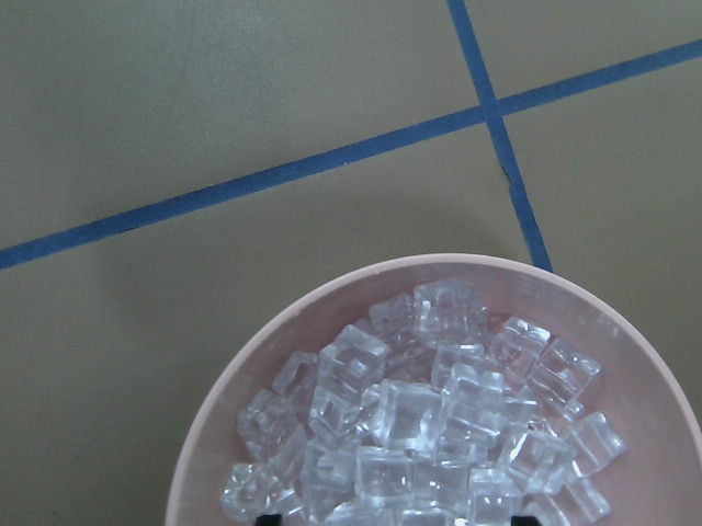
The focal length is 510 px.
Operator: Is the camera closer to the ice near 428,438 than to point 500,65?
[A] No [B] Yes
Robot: B
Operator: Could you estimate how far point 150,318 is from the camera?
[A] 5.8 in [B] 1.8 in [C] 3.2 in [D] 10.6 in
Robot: D
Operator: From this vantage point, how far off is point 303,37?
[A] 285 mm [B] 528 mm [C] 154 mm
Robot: A
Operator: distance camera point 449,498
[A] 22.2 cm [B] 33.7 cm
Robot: A
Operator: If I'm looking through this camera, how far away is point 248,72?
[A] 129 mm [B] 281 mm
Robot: B
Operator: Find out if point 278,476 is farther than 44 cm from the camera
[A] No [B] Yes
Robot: A
